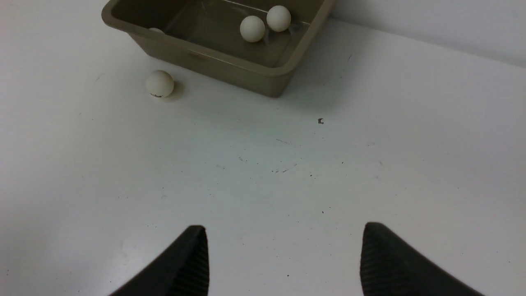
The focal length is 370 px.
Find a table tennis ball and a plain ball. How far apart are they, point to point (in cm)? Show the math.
Table tennis ball: at (252, 25), depth ≈ 58.5 cm
Plain ball: at (159, 80), depth ≈ 54.5 cm
Difference in the image plane ≈ 16.4 cm
Depth difference = 58.5 − 54.5 = 4.0 cm
Total distance = √(difference in the image plane² + depth difference²) = √(16.4² + 4.0²) = 16.9 cm
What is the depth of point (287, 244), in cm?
44.6
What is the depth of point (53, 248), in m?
0.46
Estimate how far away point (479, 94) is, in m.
0.54
